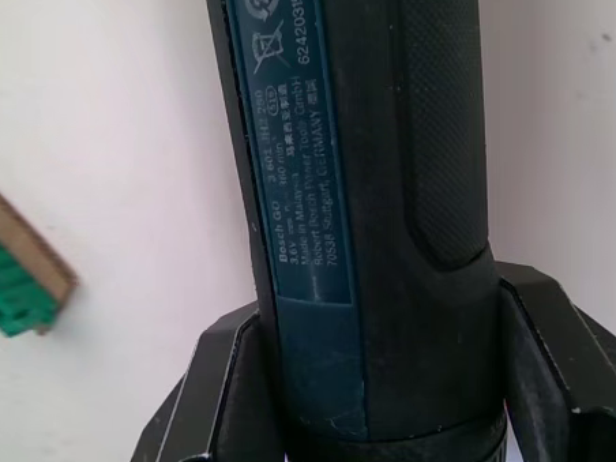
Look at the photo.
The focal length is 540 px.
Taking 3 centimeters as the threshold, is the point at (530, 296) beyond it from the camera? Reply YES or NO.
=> YES
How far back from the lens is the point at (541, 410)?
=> Approx. 6.4 centimeters
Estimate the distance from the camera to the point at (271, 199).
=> Approx. 6.9 centimeters
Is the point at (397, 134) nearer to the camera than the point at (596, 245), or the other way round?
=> The point at (397, 134)
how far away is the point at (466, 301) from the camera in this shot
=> Approx. 7.1 centimeters
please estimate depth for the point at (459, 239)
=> Approx. 6.9 centimeters
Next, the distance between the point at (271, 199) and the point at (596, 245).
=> Approx. 5.8 centimeters
